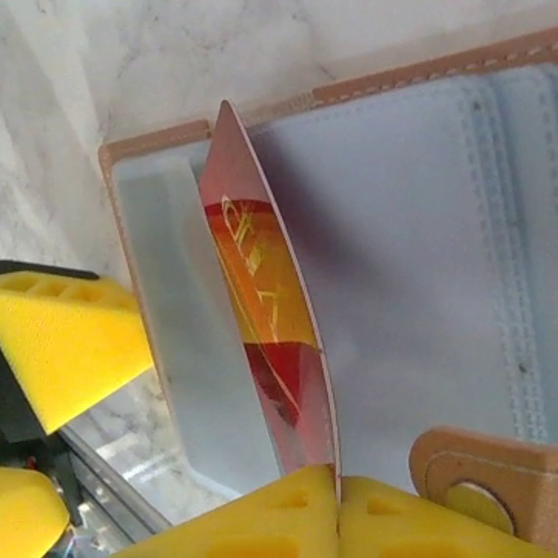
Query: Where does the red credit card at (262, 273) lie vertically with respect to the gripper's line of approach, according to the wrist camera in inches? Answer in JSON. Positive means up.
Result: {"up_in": 1.0}
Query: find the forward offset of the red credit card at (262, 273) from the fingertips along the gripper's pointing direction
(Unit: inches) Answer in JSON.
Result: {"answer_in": 1.1}
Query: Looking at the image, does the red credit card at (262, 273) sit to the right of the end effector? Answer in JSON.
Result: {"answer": false}
